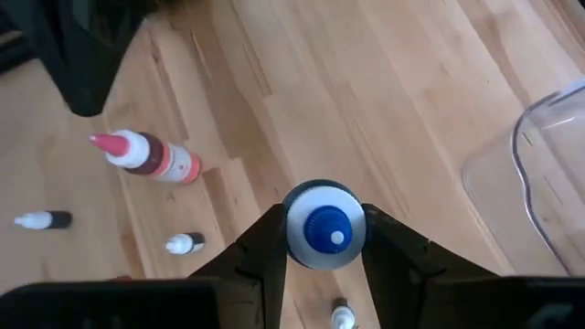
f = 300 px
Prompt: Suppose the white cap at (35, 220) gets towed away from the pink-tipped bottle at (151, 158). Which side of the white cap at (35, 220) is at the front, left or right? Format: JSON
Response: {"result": "left"}

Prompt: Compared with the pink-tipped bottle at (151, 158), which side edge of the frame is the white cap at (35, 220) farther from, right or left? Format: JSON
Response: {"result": "right"}

